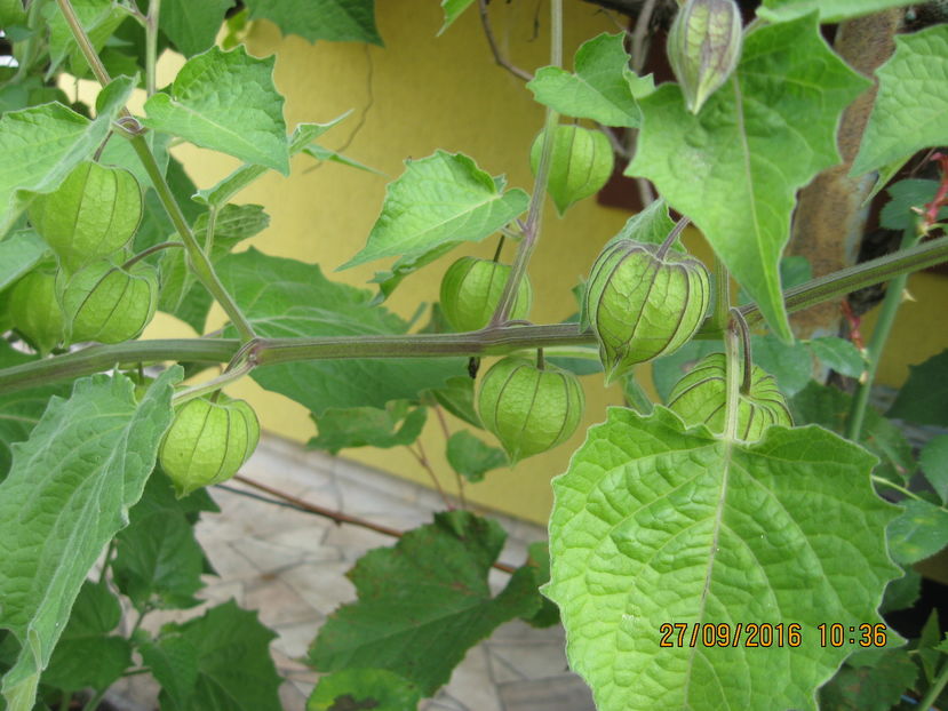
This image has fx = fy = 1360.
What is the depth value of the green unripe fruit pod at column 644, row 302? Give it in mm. 346 mm
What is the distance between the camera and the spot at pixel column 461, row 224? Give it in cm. 39.5 cm
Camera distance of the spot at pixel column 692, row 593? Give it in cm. 34.0 cm
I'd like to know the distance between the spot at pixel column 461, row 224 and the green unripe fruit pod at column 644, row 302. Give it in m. 0.072 m
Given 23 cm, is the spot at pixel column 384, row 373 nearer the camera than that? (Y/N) N
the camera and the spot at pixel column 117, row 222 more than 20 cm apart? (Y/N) Y
